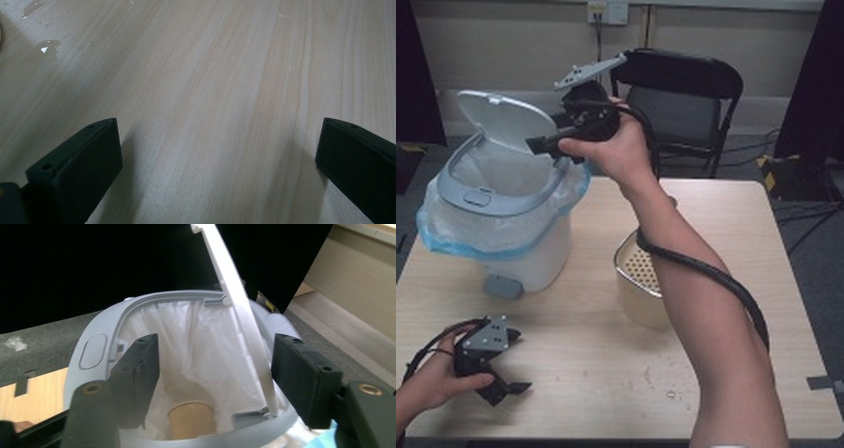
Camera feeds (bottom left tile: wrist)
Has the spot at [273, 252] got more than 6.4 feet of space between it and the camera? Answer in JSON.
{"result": false}
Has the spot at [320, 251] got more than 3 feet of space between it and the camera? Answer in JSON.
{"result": true}
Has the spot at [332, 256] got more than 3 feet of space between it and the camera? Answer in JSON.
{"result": true}
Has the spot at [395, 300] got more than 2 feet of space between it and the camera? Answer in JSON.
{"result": true}
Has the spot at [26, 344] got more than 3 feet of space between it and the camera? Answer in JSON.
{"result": true}
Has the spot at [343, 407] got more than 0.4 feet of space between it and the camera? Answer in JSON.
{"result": false}
